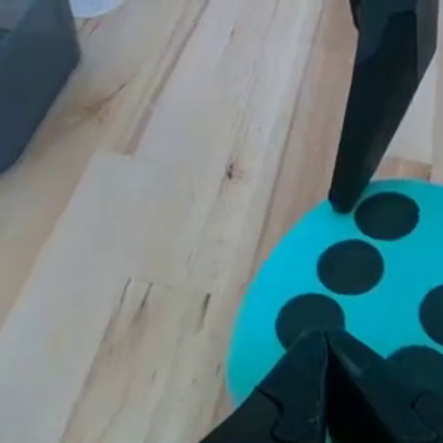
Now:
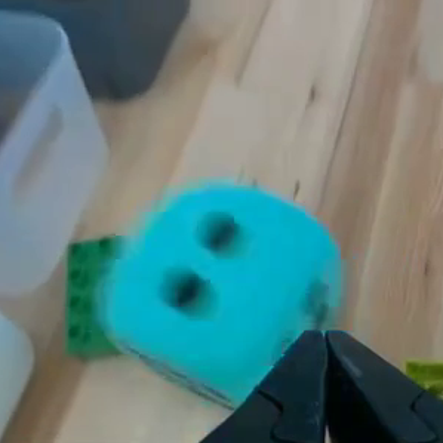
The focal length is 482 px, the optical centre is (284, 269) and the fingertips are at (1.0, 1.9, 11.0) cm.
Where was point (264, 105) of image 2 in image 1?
[165, 184]
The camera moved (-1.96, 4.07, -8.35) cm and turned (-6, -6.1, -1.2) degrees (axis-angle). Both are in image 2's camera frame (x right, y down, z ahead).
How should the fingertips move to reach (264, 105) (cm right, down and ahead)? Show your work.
Match in image 1: (165, 184)
Lens distortion: small
With the camera's turn undone = (165, 184) rotated by (6, 6.1, 1.2) degrees = (218, 131)
Shift in x = 218 - 264 = -46 px
Pixels from centre = 218 - 284 = -66 px
Depth = (focal length * move right - pixels from centre * move ahead) / shift = (482 * (-1.96) - (-66) * (-8.35)) / (-46) = (-944.72 - 551.1) / (-46) = -1495.82 / (-46) = 32.5 cm
Right of the camera = (x - centre x) * depth / focal length = (264 - 284) * 32.5 / 482 = -1.3 cm
Down from the camera = (y - centre y) * depth / focal length = (105 - 269) * 32.5 / 482 = -11.1 cm
Offset = (right, down, depth) - fingertips = (-1.3, -11.1, 32.5) - (1.0, 1.9, 11.0) = (-2.3, -13.0, 21.5) cm
Would the fingertips close on that exact spot? no
